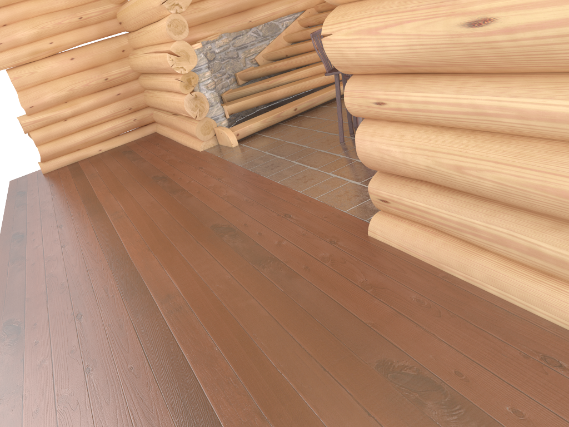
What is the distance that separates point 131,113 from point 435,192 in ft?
27.2

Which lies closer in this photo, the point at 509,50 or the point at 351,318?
the point at 509,50

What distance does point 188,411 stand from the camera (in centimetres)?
260

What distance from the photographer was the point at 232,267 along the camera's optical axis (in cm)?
392

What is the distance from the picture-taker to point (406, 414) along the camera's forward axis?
86.4 inches

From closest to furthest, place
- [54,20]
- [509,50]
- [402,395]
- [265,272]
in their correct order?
[509,50], [402,395], [265,272], [54,20]

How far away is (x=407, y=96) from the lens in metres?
2.84

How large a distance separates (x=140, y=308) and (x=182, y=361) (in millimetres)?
896

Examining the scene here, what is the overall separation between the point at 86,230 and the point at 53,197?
2319 mm

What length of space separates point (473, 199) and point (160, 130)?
8.04 metres

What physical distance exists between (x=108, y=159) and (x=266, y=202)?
5.18 m

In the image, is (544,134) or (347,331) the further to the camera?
(347,331)

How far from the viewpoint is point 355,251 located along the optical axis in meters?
3.60

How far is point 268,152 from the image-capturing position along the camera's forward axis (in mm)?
6552

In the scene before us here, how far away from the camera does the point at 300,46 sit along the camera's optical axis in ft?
28.7

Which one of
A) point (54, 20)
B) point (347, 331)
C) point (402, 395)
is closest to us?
point (402, 395)

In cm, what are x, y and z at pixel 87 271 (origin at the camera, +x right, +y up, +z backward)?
(-186, -54, -466)

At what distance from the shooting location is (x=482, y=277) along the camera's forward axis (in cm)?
281

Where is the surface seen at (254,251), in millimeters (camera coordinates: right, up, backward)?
(-250, -310, -4067)

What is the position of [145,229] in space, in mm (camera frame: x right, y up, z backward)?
(-1476, -174, -5227)

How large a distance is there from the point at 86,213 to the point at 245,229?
2.87 meters

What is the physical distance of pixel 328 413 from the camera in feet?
7.62

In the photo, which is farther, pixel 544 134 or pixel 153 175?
pixel 153 175
